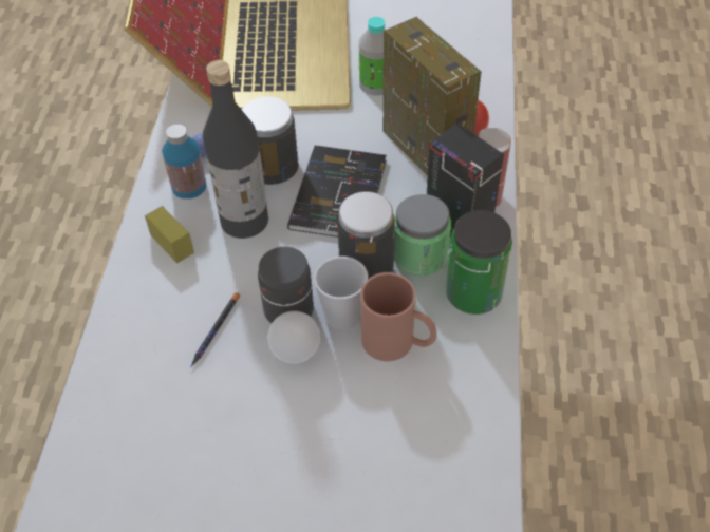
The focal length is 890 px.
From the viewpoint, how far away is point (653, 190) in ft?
8.777

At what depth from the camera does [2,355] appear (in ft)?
7.712

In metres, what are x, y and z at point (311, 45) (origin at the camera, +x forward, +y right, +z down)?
(1.654, -0.081, -0.407)

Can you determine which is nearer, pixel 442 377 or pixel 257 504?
pixel 257 504

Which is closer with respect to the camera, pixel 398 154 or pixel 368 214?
pixel 368 214

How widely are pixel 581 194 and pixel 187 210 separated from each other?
1.572m

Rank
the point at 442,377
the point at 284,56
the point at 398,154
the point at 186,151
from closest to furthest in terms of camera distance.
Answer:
1. the point at 442,377
2. the point at 186,151
3. the point at 398,154
4. the point at 284,56

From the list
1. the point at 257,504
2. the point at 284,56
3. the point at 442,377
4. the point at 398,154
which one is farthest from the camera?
the point at 284,56

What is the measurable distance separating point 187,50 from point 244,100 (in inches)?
5.01

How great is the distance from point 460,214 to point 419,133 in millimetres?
171

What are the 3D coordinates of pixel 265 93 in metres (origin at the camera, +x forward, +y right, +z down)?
(1.574, -0.156, -0.303)

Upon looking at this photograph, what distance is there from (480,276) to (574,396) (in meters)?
1.147

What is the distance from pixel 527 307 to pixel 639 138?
0.787m

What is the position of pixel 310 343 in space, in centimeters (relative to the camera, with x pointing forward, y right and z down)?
(119.8, -6.0, 10.4)

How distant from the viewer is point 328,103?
5.099 feet

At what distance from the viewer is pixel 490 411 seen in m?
1.188

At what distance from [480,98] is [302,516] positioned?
820 mm

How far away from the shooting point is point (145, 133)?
286.3 centimetres

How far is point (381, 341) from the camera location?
3.943 feet

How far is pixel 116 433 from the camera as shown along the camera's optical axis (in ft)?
3.868

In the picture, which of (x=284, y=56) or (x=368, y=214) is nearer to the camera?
(x=368, y=214)

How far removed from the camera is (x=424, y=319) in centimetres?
117.3

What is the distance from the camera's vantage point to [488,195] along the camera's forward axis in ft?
4.283
